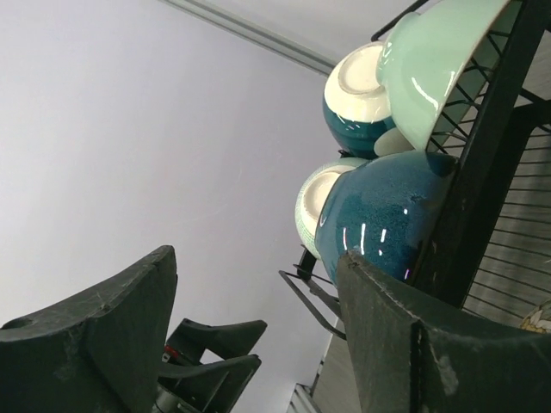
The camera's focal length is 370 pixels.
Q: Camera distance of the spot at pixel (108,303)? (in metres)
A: 0.085 metres
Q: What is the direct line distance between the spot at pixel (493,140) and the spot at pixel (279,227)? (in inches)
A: 26.0 inches
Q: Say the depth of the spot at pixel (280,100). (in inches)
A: 33.9 inches
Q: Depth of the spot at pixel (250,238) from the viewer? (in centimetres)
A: 84.7 centimetres
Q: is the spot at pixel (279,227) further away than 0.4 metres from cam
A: Yes
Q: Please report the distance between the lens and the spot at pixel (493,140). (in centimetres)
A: 22.0 centimetres
